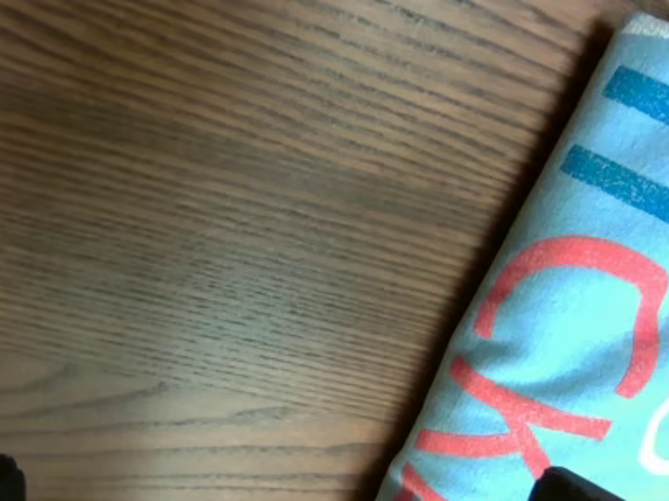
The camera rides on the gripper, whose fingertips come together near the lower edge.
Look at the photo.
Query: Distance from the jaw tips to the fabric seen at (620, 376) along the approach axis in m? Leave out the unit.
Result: 0.072
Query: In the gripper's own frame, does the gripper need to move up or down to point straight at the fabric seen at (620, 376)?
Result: down
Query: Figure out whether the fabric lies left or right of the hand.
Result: right
